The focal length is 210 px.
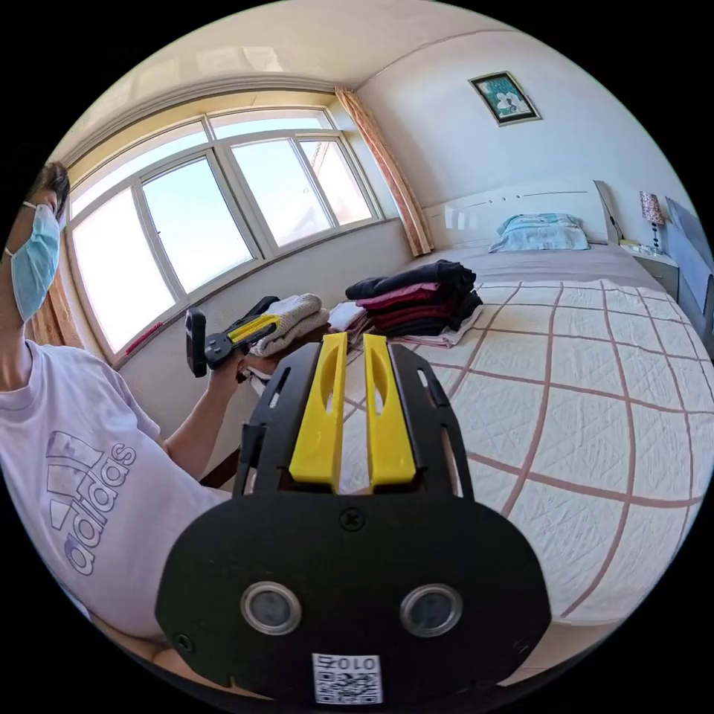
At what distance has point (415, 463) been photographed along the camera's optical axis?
2.47 inches

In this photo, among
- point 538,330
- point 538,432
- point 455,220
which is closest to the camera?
point 538,432

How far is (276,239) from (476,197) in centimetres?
194.8

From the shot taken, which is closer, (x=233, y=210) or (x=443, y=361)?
(x=443, y=361)

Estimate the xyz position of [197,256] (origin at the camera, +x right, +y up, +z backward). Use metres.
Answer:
(-1.163, 0.775, -1.130)

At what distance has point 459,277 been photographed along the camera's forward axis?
445 millimetres

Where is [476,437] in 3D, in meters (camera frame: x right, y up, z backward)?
(0.192, -0.119, -0.290)

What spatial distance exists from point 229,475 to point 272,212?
2122mm

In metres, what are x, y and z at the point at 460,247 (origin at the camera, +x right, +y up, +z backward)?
(1.062, 1.185, -1.778)

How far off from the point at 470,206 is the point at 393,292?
1984 millimetres

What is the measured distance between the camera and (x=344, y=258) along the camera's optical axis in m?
1.599

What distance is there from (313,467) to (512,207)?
2.409 m

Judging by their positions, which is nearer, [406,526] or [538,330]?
[406,526]

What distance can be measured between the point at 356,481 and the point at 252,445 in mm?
367

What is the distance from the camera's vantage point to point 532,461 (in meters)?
0.211

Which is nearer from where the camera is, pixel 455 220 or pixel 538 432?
pixel 538 432

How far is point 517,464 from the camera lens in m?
0.222

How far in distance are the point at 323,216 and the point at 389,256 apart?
0.746m

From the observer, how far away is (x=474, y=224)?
1643 millimetres

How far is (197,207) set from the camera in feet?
3.345

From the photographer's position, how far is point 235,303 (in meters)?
1.180

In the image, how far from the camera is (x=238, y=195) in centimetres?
114.5

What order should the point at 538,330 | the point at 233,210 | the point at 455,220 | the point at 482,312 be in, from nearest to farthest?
the point at 538,330 → the point at 482,312 → the point at 233,210 → the point at 455,220
